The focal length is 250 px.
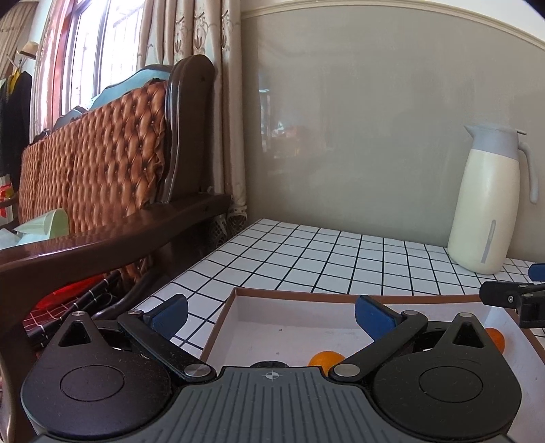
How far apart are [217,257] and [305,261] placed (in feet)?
0.482

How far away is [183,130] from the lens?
0.473m

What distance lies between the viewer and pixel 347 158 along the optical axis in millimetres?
523

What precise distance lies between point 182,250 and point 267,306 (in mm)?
300

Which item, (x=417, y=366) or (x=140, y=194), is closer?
(x=417, y=366)

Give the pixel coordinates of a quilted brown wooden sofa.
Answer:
(102, 153)

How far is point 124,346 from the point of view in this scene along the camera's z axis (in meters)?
0.079

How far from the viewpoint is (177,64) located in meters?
0.436

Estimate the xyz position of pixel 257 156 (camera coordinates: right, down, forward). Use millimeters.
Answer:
(-36, -195, 604)

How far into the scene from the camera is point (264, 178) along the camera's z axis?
618 mm

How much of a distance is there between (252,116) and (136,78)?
36.1cm

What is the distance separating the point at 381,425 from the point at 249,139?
62.9 centimetres

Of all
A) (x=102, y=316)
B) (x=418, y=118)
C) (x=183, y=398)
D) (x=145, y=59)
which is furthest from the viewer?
(x=145, y=59)

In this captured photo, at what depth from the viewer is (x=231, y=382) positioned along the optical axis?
56 millimetres

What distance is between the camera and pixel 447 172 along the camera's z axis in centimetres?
43.7

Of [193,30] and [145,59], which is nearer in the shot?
[193,30]

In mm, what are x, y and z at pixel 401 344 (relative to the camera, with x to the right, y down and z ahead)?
(42, 35, 70)

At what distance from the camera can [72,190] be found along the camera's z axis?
630 mm
